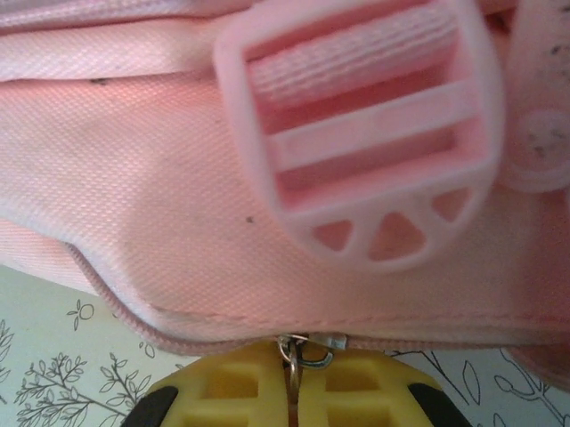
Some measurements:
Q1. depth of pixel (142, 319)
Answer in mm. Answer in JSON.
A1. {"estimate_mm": 70}

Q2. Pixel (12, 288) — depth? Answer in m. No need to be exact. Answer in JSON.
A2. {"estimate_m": 0.14}

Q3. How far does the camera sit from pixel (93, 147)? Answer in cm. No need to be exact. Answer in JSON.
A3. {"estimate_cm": 6}

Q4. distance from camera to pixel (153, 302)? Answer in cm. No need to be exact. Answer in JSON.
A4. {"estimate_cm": 7}

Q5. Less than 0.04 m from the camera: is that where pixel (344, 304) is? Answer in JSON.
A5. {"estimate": false}

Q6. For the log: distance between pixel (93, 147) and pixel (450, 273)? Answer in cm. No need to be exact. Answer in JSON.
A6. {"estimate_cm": 7}

